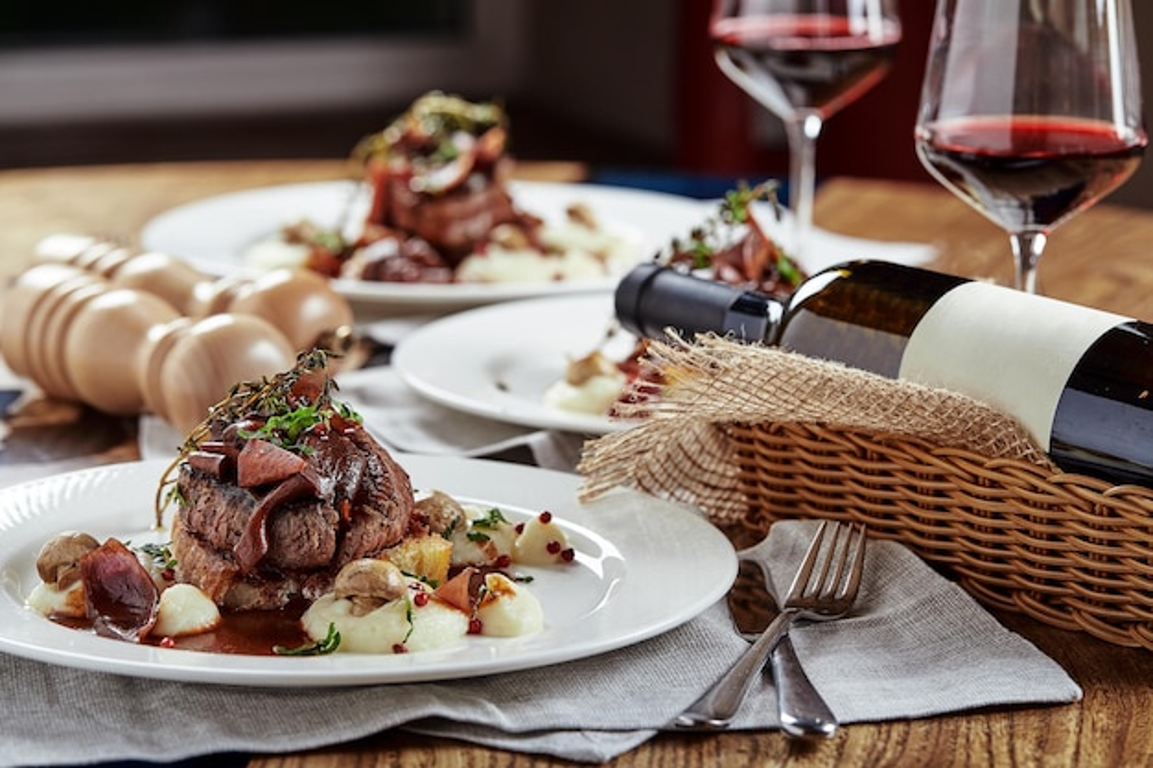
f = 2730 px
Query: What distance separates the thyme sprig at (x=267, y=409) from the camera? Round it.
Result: Maybe 102 centimeters.
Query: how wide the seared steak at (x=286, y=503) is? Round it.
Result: Best guess: 9 centimeters.
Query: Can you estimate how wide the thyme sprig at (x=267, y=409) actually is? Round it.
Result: Somewhere near 3 centimeters.
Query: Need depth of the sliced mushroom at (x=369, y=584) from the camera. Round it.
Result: The sliced mushroom at (x=369, y=584) sits about 95 centimeters away.
